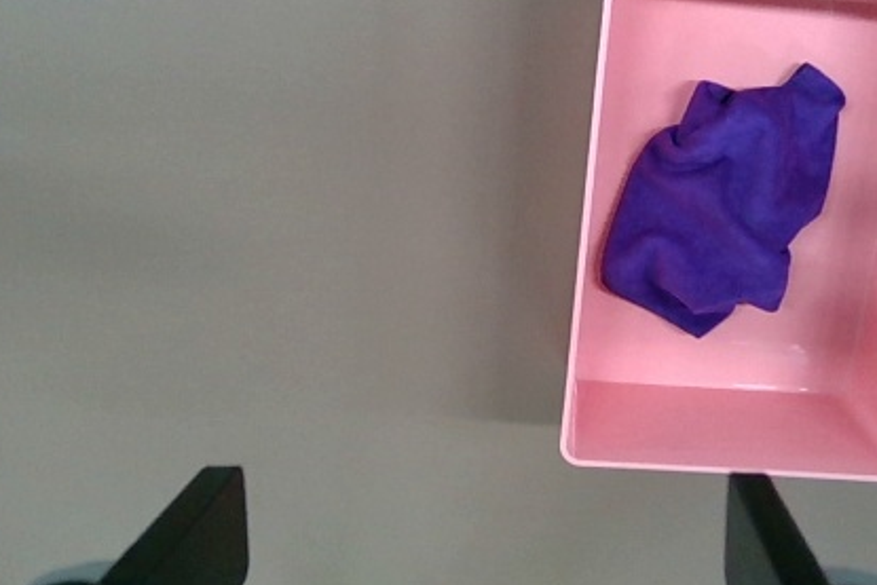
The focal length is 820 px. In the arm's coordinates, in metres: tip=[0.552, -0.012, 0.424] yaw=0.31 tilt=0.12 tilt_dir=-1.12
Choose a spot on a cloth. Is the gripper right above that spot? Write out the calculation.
Cloth: pixel (728, 182)
Where the gripper would land: (515, 134)
Error right in the picture ≈ 0.144 m
Error up in the picture ≈ -0.030 m
Picture right, in the arm's axes = (cos(yaw), sin(yaw)) = (cos(0.31), sin(0.31)) = (0.952, 0.305)
Picture up, in the arm's axes = (-sin(yaw), cos(yaw)) = (-0.305, 0.952)
Move = error right × picture right + error up × picture up = 0.144 × (0.952, 0.305) + (-0.030) × (-0.305, 0.952) = (0.146, 0.015) m
Target = tip + move = (0.552, -0.012) + (0.146, 0.015) = (0.698, 0.003) m
Distance to move = √(0.146² + 0.015²) = 0.147 m
Lined up (within 0.02 m)? 0.147 ≥ 0.02, so no
